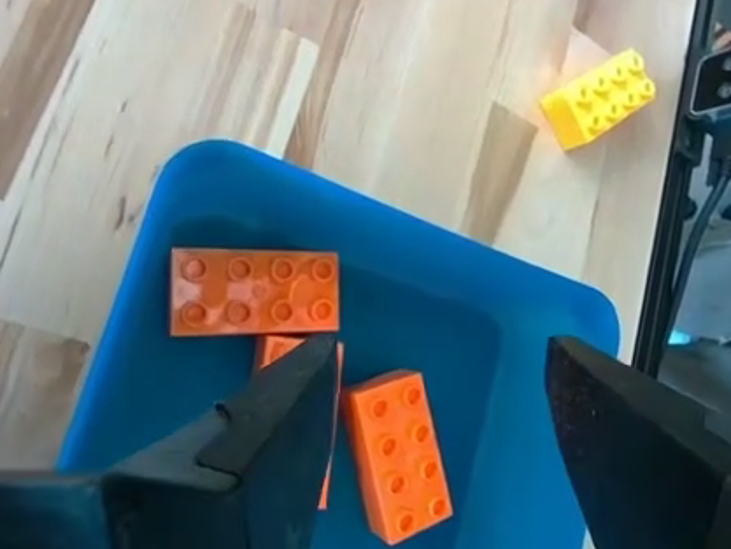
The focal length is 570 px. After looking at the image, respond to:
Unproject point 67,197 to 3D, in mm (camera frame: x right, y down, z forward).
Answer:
(-110, -29, 217)

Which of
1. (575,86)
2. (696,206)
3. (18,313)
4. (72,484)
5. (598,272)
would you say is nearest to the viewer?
(72,484)

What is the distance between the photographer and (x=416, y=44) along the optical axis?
0.912 ft

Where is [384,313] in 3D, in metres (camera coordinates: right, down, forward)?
(0.009, 0.018, 0.261)

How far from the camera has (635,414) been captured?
7.3cm

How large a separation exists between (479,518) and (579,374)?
0.683 feet

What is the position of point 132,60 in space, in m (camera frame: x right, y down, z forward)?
(-0.092, -0.085, 0.228)

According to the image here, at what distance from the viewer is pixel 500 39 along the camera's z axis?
298 millimetres

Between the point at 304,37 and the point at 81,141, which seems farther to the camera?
the point at 304,37

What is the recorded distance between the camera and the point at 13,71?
0.212 m

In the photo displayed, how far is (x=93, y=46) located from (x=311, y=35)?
0.293 ft

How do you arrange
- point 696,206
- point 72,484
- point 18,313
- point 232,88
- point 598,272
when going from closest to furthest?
point 72,484 < point 18,313 < point 232,88 < point 598,272 < point 696,206

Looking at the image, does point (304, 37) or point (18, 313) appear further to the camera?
point (304, 37)

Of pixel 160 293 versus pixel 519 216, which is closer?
pixel 160 293

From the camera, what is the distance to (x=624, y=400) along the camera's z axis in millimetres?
76

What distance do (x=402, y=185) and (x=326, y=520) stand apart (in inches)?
6.04

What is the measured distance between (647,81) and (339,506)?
276mm

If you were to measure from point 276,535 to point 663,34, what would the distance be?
0.392 meters

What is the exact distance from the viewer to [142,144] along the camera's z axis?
22.8 cm

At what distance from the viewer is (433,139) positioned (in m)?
0.278

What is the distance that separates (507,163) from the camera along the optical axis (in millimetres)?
295

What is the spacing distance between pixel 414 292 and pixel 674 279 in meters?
0.178

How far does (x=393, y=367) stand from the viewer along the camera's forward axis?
26.1cm
